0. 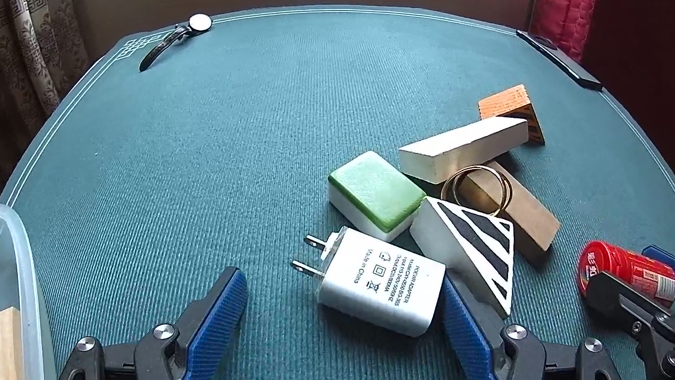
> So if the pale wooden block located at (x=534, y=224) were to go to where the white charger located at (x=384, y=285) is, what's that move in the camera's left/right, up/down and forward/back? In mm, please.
Left 85 mm; down 16 mm; back 28 mm.
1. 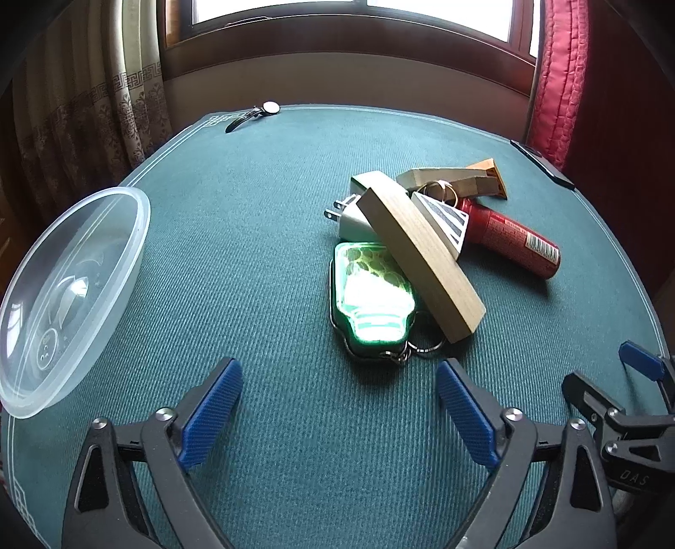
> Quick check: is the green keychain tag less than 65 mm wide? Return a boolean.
True
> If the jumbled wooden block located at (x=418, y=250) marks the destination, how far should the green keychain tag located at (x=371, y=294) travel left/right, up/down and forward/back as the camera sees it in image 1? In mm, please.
Right 23 mm; up 21 mm; forward 0 mm.
